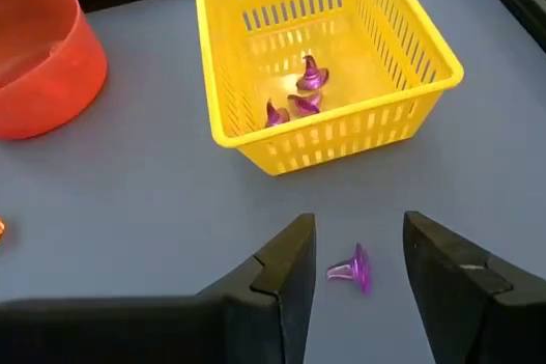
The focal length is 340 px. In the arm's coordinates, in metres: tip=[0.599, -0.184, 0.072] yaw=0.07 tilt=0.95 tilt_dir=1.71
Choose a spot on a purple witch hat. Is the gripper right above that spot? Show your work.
Purple witch hat: pixel (351, 270)
Going straight down, the gripper lands at: (360, 288)
Gap right in the image ≈ -0.004 m
Gap up in the image ≈ 0.009 m
Image right, in the arm's axes = (cos(yaw), sin(yaw)) = (cos(0.07), sin(0.07)) = (0.998, 0.070)
Image up, in the arm's axes = (-sin(yaw), cos(yaw)) = (-0.070, 0.998)
Move = gap right · image right + gap up · image up = -0.004 · (0.998, 0.070) + 0.009 · (-0.070, 0.998) = (-0.005, 0.009) m
Goal = tip + move = (0.599, -0.184) + (-0.005, 0.009) = (0.594, -0.175) m
Distance to move = √((-0.005)² + 0.009²) = 0.010 m
Lined up (within 0.02 m)? 0.010 < 0.02, so yes
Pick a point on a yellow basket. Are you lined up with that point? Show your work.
Yellow basket: pixel (326, 79)
Going straight down, the gripper lands at: (360, 288)
Gap right in the image ≈ -0.015 m
Gap up in the image ≈ 0.134 m
Image right, in the arm's axes = (cos(yaw), sin(yaw)) = (cos(0.07), sin(0.07)) = (0.998, 0.070)
Image up, in the arm's axes = (-sin(yaw), cos(yaw)) = (-0.070, 0.998)
Move = gap right · image right + gap up · image up = -0.015 · (0.998, 0.070) + 0.134 · (-0.070, 0.998) = (-0.024, 0.133) m
Goal = tip + move = (0.599, -0.184) + (-0.024, 0.133) = (0.575, -0.051) m
Distance to move = √((-0.024)² + 0.133²) = 0.135 m
Lined up (within 0.02 m)? 0.135 ≥ 0.02, so no
